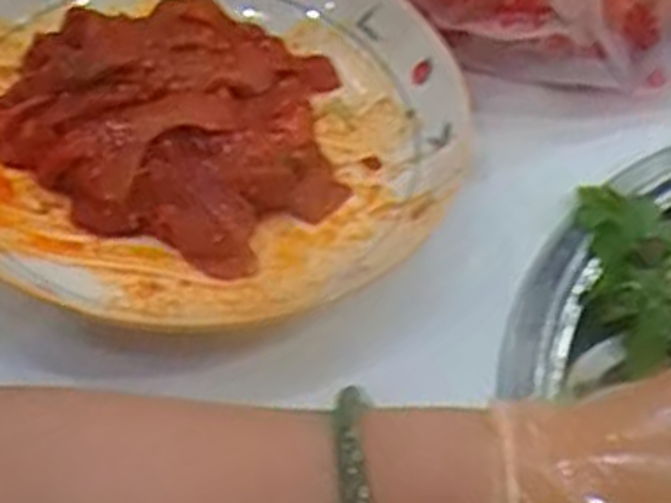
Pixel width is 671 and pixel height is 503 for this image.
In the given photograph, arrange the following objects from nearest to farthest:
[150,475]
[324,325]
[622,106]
[150,475]
[324,325]
[622,106]

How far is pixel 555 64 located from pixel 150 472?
289 millimetres

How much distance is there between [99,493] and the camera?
0.302 metres

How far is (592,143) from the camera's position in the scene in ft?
1.671

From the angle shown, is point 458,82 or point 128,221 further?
point 458,82

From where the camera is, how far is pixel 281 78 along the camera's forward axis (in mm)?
486

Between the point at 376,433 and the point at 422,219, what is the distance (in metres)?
0.122

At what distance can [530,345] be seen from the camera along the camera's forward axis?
1.460ft

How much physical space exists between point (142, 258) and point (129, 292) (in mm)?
18

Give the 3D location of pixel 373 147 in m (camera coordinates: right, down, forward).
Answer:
(0.016, -0.045, 0.475)

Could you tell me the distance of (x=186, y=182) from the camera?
42.3 centimetres

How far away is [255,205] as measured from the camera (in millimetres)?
436

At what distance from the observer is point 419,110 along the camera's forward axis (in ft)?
1.562

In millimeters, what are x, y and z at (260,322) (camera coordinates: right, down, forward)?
(-29, 27, 414)

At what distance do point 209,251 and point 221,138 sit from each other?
0.156ft

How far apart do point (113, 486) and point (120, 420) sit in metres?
0.020

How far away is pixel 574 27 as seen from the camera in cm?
47.6

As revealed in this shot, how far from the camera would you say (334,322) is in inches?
16.69

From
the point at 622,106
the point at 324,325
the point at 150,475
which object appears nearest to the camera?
the point at 150,475

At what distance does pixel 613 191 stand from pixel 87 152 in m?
0.229

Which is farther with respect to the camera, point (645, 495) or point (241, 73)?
point (241, 73)

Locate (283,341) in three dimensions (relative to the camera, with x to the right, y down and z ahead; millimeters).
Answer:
(-20, 35, 421)

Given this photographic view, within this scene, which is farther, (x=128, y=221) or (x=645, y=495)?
(x=128, y=221)
